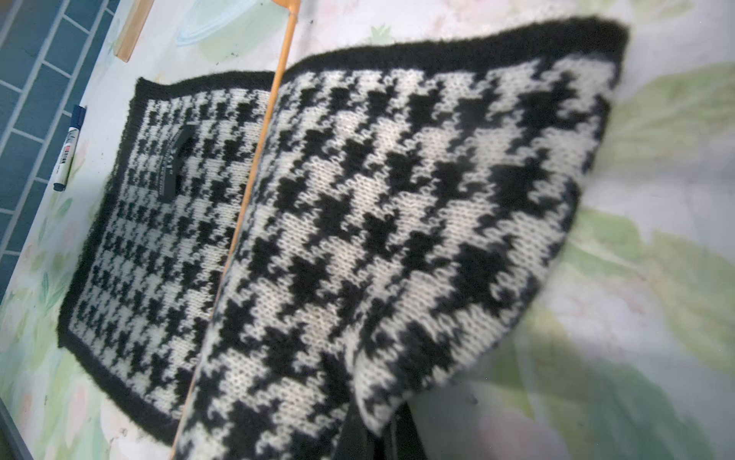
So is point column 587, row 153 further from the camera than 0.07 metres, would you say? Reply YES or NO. YES
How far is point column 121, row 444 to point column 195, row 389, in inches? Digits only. 5.2
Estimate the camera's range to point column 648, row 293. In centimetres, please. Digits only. 8.1
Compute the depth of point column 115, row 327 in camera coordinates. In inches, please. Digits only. 7.2
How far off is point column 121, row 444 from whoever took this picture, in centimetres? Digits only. 18.3
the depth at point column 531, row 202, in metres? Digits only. 0.091
